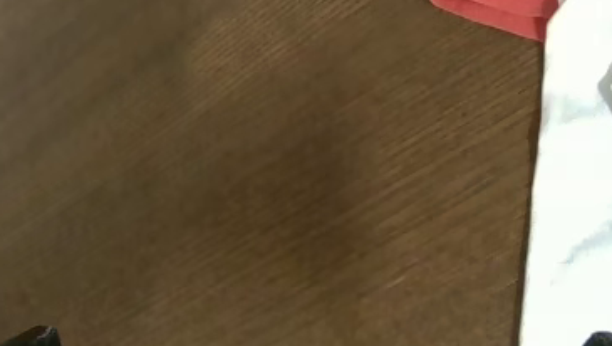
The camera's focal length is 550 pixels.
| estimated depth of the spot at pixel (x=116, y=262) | 25.0 cm |
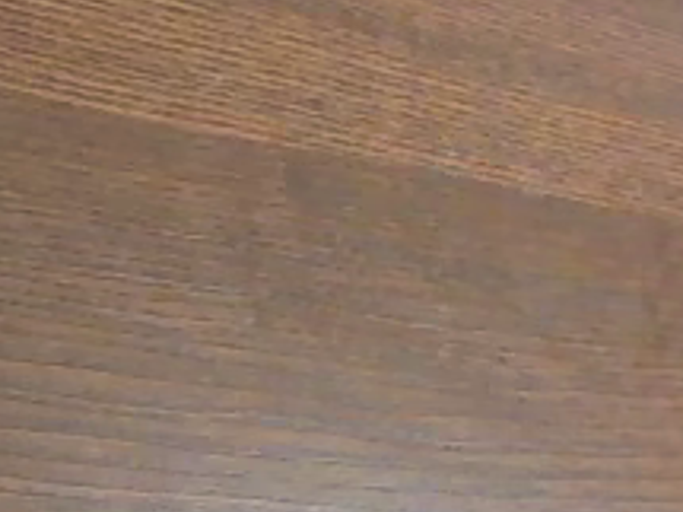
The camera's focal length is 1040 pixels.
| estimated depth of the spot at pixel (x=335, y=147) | 31.6 cm |
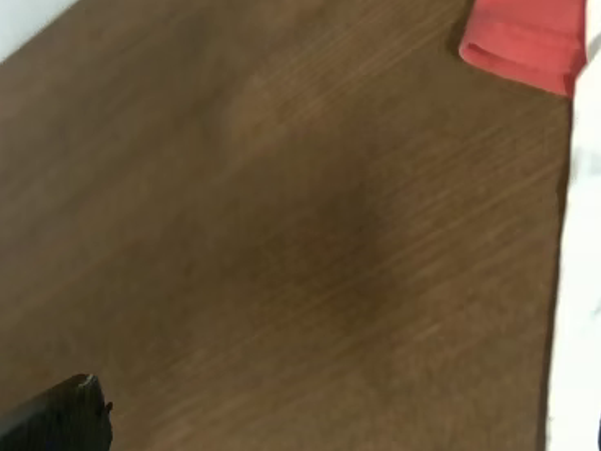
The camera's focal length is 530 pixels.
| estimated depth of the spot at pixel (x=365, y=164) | 22.3 cm |
